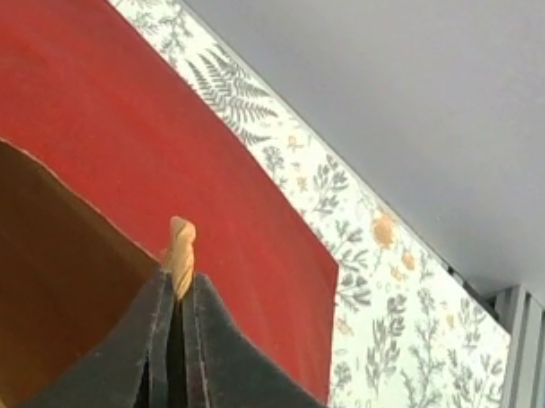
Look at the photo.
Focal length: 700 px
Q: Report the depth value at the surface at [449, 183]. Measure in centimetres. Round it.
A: From the lens, the surface at [449, 183] is about 73cm away.
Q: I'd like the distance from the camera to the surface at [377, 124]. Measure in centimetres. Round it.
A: Looking through the camera, the surface at [377, 124] is about 71cm away.
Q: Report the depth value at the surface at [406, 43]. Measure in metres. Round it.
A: The surface at [406, 43] sits 0.65m from the camera.
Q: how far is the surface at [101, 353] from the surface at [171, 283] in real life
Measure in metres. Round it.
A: The actual distance between the surface at [171, 283] and the surface at [101, 353] is close to 0.04m.
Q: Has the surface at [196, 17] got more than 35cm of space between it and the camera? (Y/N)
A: Y
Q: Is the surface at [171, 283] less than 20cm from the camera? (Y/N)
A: Y
